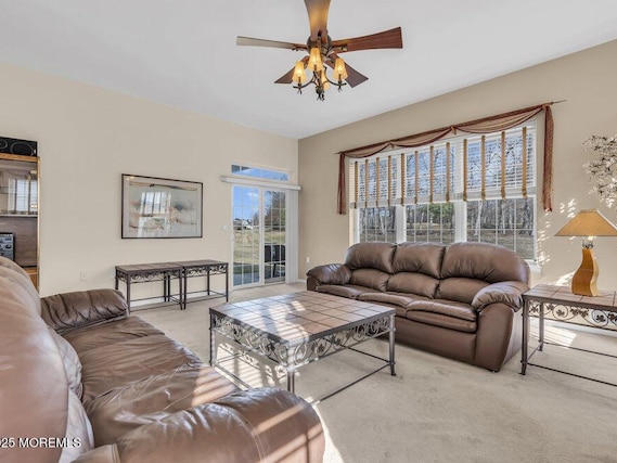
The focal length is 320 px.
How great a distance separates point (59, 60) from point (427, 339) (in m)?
5.01

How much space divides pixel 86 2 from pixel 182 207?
2919 mm

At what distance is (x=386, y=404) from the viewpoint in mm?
2101

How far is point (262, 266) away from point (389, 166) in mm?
3104

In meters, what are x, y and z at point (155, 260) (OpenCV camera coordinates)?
(-2.34, 0.45, 5.05)

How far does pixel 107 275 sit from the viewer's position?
15.1ft

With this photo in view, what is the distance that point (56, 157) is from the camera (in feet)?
13.9

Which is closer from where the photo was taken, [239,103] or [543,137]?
[543,137]

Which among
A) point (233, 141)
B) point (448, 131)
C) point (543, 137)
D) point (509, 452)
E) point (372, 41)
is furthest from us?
point (233, 141)

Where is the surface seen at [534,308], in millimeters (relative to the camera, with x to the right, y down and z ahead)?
(1961, 668, 2725)

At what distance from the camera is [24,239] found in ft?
13.1

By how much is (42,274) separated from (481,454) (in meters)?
4.90

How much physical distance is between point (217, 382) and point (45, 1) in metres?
3.48

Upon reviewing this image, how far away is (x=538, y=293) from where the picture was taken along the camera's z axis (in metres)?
2.52

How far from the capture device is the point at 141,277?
4601 mm

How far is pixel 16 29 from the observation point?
326cm

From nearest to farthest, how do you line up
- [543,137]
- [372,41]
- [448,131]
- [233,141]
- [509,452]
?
[509,452] < [372,41] < [543,137] < [448,131] < [233,141]

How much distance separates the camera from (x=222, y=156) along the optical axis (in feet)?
18.9

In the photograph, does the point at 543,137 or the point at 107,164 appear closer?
the point at 543,137

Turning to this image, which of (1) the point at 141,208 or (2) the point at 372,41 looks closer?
(2) the point at 372,41

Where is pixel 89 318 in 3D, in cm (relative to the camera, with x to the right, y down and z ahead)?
(-155, 62, 236)

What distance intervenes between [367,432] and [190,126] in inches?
200

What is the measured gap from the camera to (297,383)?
2.41m
